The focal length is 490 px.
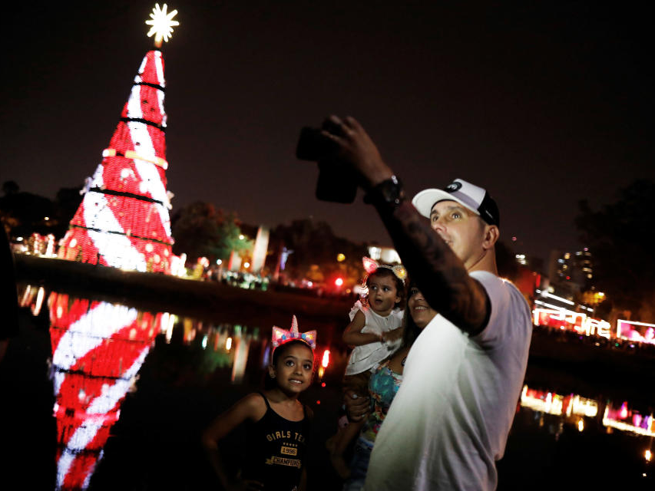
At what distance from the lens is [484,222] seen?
1970 millimetres

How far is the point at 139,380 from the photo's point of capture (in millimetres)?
7205

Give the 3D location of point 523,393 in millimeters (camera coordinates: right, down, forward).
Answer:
(5272, 4000, 13206)

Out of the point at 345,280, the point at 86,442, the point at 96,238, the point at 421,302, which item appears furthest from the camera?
the point at 345,280

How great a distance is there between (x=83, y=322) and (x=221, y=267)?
1630 inches

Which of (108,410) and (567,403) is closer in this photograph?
(108,410)

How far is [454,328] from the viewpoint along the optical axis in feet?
5.89

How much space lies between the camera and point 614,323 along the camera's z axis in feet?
123

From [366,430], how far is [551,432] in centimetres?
691

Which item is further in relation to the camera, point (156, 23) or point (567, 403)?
point (156, 23)

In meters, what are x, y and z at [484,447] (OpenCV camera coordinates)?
(0.57, 0.73, 1.78)

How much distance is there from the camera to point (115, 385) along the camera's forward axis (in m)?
6.69

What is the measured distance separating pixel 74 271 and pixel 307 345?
24392 millimetres

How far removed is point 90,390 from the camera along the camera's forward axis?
20.4ft

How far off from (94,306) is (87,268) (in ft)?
31.5

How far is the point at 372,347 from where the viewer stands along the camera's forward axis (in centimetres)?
420

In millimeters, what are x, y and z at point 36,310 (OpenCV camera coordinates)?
(-7672, 1713, 12913)

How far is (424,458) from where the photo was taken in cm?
177

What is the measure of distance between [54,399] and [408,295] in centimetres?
469

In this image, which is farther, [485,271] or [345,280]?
[345,280]

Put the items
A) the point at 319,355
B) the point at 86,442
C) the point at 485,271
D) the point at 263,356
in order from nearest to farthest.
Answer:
1. the point at 485,271
2. the point at 86,442
3. the point at 263,356
4. the point at 319,355

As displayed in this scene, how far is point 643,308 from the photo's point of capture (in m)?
38.4

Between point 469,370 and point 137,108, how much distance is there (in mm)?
28789
